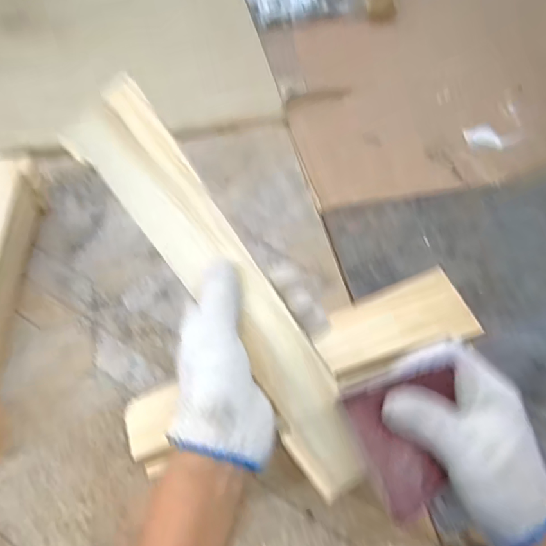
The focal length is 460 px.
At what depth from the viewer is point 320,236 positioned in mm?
596

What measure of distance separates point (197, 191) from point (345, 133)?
0.45 meters

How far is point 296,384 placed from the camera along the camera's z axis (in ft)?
1.04

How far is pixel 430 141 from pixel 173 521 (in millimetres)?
648

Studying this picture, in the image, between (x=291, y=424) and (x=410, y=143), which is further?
(x=410, y=143)

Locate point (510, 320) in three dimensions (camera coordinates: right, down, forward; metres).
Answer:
(0.273, 0.054, 0.528)

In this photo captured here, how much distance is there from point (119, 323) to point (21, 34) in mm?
628

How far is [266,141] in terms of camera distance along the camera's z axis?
68.5 centimetres

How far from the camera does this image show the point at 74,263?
56.8 cm

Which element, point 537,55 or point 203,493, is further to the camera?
point 537,55

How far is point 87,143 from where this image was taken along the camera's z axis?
368 mm

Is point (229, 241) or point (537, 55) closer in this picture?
point (229, 241)

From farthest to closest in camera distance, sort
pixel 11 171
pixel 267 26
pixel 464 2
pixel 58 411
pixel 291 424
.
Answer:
pixel 464 2, pixel 267 26, pixel 11 171, pixel 58 411, pixel 291 424

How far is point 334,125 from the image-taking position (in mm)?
728

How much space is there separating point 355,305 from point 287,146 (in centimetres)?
27.7

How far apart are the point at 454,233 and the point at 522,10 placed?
2.162ft

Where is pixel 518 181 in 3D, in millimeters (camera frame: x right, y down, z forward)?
(355, -132, 663)

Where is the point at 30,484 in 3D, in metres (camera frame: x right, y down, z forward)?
(-0.228, 0.199, 0.431)

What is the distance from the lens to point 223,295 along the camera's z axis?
1.032 ft

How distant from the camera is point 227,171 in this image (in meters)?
0.66

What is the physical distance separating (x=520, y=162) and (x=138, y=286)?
0.58 metres

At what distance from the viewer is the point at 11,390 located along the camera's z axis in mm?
470

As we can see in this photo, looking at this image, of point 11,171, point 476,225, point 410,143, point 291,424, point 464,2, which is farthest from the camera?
point 464,2
